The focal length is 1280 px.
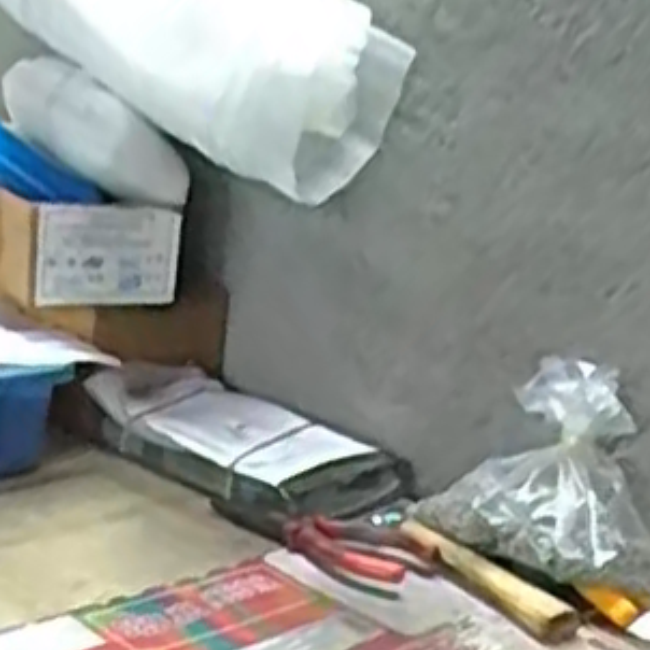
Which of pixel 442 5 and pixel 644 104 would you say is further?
pixel 442 5

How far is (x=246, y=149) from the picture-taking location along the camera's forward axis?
2.702 feet

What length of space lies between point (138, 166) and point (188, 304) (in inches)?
4.03

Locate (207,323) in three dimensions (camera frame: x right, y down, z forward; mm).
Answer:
(-85, -1, 928)

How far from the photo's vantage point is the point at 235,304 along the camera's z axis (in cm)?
99.1

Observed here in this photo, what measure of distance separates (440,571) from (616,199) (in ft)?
0.76

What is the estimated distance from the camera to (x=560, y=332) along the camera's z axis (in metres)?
0.78

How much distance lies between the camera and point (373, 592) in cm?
72.3

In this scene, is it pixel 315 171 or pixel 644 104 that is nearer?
pixel 644 104

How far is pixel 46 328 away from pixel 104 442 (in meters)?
0.09

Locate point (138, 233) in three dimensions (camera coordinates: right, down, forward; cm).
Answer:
(-12.7, -6.2, 87.3)

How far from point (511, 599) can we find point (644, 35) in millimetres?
316

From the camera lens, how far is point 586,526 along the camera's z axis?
723mm

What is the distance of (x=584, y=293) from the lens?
30.40 inches

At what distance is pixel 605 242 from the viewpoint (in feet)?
2.49

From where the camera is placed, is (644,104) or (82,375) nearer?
(644,104)

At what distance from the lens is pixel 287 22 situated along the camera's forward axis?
0.81 metres

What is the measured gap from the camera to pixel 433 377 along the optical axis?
2.836 feet

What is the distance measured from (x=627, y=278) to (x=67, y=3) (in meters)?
0.40

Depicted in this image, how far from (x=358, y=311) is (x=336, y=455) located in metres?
0.14

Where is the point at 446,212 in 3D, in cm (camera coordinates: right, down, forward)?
(7.6, -7.0, 83.7)
